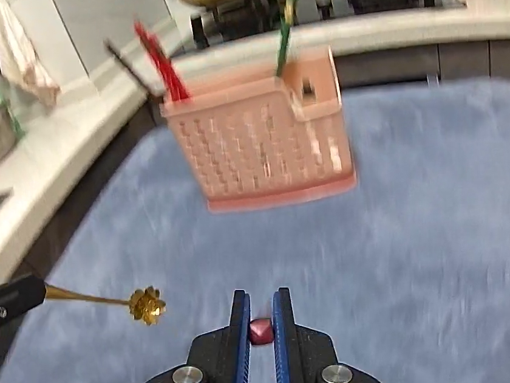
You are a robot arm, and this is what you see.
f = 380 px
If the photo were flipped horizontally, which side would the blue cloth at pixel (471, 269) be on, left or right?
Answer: Left.
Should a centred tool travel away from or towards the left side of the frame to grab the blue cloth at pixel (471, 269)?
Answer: Away from.
